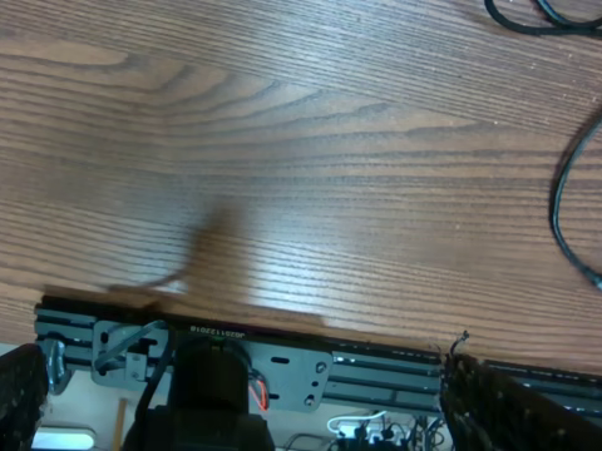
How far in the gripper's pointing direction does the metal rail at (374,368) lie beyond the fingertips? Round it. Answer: Approx. 20 centimetres
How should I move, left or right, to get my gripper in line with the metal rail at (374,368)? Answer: Right
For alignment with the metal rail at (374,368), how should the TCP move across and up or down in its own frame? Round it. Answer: Right 11 centimetres, then down 20 centimetres
